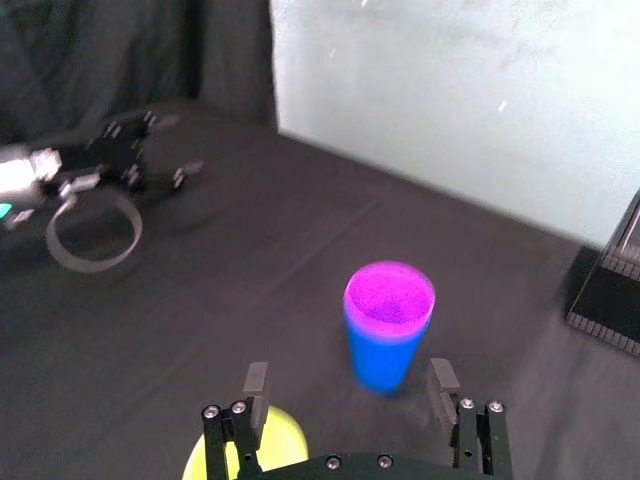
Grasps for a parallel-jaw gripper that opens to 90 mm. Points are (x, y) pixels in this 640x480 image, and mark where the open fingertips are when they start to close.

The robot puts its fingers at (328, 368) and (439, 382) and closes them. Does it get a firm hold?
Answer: No

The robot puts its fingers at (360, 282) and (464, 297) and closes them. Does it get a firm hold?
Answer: No

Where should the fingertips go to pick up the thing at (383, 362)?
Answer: [[330, 312], [442, 330]]

